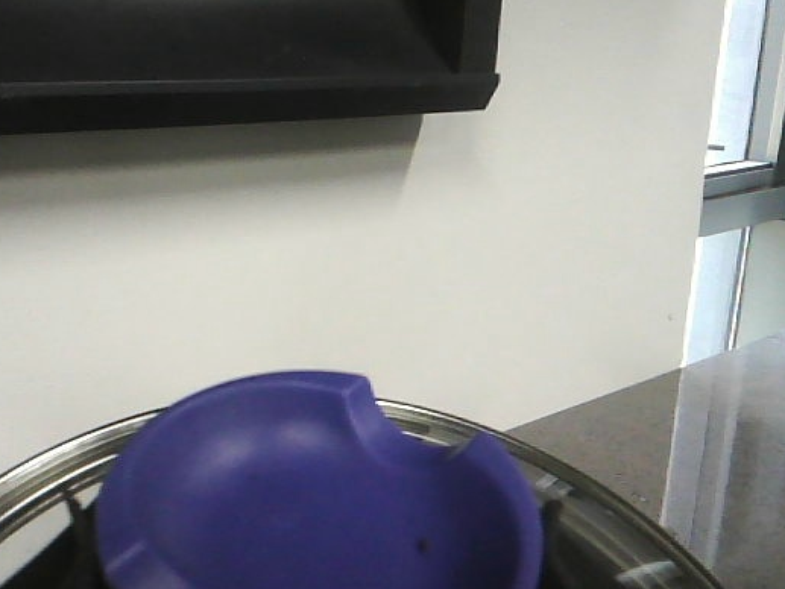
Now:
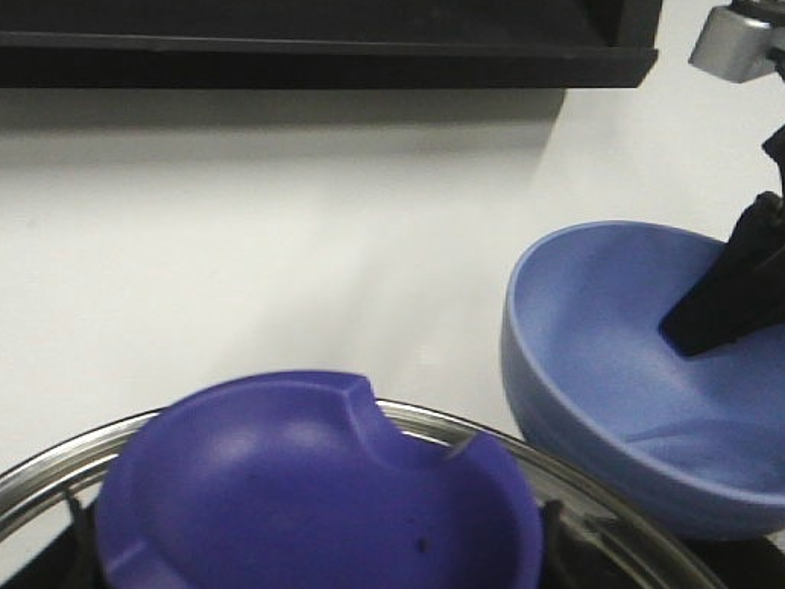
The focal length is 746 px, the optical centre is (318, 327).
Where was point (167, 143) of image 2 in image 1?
[28, 189]
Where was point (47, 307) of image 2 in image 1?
out of view
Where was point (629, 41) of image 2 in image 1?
[471, 67]
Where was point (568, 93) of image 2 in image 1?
[424, 118]
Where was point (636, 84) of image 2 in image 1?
[484, 106]
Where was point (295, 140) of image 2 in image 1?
[162, 177]
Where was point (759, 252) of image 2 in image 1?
moved
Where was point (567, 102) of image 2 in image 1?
[424, 126]
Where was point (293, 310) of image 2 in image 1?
[177, 346]
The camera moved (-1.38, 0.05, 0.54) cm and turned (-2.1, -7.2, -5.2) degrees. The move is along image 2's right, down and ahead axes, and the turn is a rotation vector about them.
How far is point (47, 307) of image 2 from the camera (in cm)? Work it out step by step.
Same point in image 1: out of view, so can't triangulate
Depth: about 44.0 cm
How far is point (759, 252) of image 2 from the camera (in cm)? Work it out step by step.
Same point in image 1: it moved, so can't triangulate
Depth: about 32.5 cm
